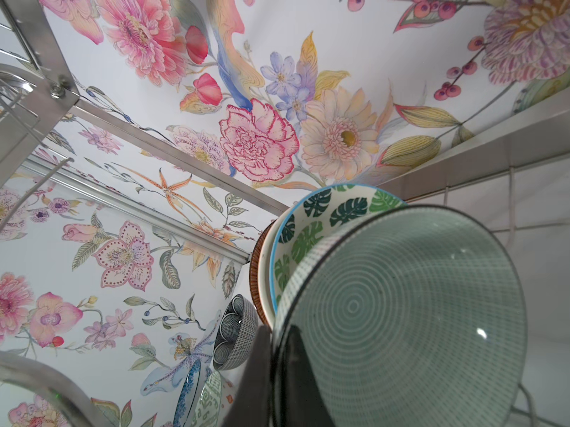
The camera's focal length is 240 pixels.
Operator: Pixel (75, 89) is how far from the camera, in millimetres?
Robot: 204
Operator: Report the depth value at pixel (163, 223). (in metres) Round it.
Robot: 0.68
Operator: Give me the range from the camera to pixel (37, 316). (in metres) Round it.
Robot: 0.52
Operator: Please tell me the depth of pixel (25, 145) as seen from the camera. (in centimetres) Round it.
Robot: 18
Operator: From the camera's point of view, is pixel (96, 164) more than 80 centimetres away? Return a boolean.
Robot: False
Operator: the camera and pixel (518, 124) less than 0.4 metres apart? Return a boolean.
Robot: True
